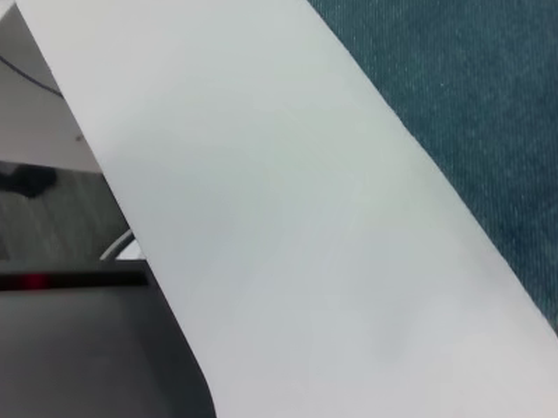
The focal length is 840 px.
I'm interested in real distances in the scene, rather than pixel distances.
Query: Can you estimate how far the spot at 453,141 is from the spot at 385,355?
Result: 2.7 inches
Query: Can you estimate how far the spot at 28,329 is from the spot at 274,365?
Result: 15.3 inches
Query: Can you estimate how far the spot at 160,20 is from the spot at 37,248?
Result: 49.8 inches
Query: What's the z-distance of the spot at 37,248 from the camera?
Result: 59.4 inches
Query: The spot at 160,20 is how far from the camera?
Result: 12.3 inches
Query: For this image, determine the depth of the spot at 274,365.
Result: 11.1 inches
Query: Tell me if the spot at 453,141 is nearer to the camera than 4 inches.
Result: nope
